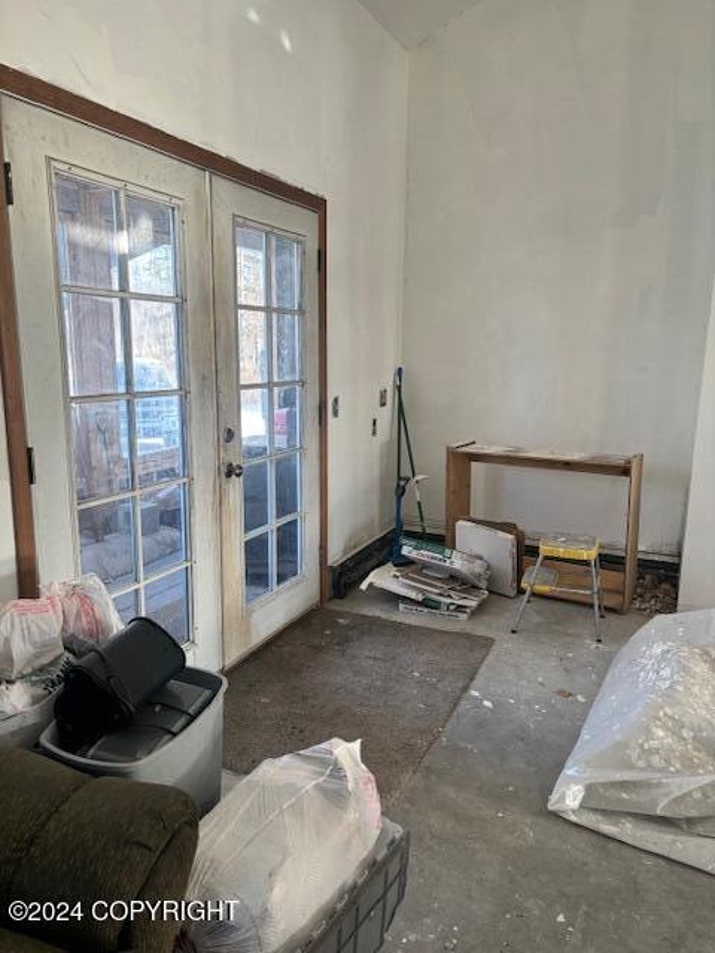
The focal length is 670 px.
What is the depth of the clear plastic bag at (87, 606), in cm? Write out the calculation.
Edges: (70, 579), (101, 645)
True size ≈ 19.9 cm
Size in the image = √((101 - 70)² + (645 - 579)²) = 73 px
Depth = focal length · true size / size in the image = 670 · 19.9 / 73 = 182.6 cm
